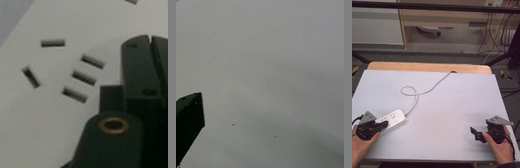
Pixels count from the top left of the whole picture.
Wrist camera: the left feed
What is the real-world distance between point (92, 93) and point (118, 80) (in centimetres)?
1.1

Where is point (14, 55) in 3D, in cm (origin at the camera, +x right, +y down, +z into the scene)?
(-2.1, -0.9, 11.4)

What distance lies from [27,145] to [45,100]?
0.045ft

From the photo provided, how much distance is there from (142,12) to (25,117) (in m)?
0.053

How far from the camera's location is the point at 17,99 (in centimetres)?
10.8

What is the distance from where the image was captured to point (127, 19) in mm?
121

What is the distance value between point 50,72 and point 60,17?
0.021 m

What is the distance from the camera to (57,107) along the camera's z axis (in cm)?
10.7

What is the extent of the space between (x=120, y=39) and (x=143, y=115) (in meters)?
0.046

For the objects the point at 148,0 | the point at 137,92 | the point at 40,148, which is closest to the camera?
the point at 137,92

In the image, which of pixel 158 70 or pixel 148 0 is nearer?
pixel 158 70

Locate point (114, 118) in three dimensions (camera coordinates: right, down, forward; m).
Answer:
(0.006, 0.007, 0.073)

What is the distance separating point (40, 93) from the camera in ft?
0.356

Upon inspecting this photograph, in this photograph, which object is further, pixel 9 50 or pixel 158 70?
pixel 9 50

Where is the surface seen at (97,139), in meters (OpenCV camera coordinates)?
(0.003, 0.010, 0.068)

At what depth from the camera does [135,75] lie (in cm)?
8.3

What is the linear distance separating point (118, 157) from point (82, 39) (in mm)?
61

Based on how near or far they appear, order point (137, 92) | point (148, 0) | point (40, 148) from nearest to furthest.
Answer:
point (137, 92) < point (40, 148) < point (148, 0)

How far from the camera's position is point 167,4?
125mm

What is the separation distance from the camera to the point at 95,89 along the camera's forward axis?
0.109 meters

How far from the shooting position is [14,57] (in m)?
0.114

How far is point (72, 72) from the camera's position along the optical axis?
0.367 ft

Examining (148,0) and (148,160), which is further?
(148,0)
